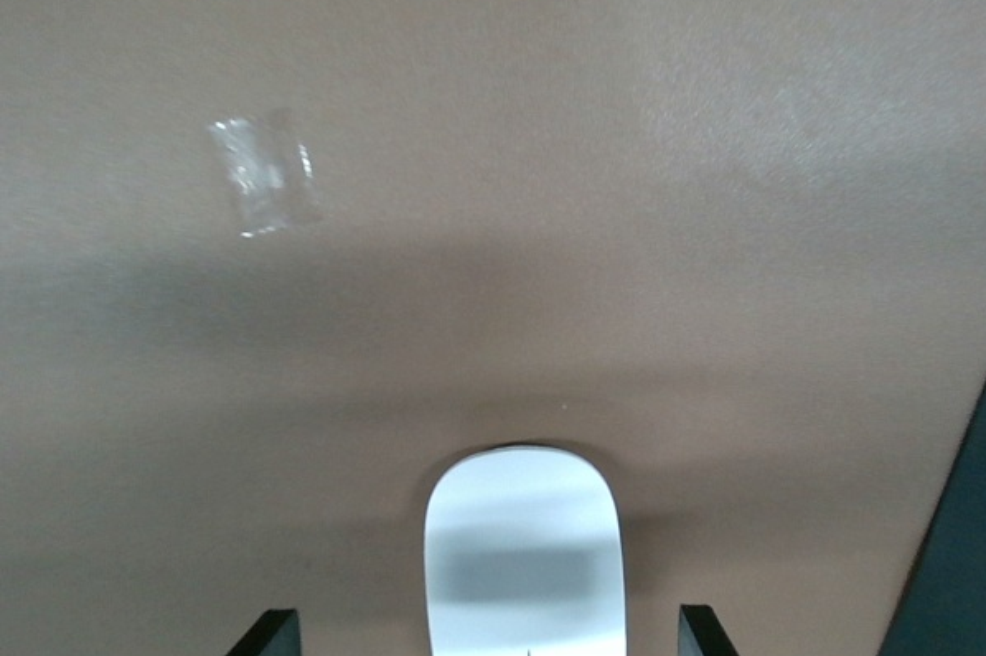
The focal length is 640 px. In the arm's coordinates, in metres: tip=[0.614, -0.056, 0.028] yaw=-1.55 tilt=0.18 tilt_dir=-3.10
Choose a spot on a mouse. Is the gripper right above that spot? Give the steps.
Mouse: at (525, 602)
Going straight down, the gripper lands at: (497, 566)
Offset right in the image ≈ 0.008 m
Offset up in the image ≈ -0.012 m
Image right, in the arm's axes = (cos(yaw), sin(yaw)) = (cos(-1.55), sin(-1.55)) = (0.021, -1.000)
Image up, in the arm's axes = (-sin(yaw), cos(yaw)) = (1.000, 0.021)
Move = offset right × image right + offset up × image up = 0.008 × (0.021, -1.000) + (-0.012) × (1.000, 0.021) = (-0.012, -0.008) m
New position = tip + move = (0.614, -0.056) + (-0.012, -0.008) = (0.602, -0.064) m
Length of the move = √((-0.012)² + (-0.008)²) = 0.014 m
Lined up (within 0.02 m)? 0.014 < 0.02, so yes
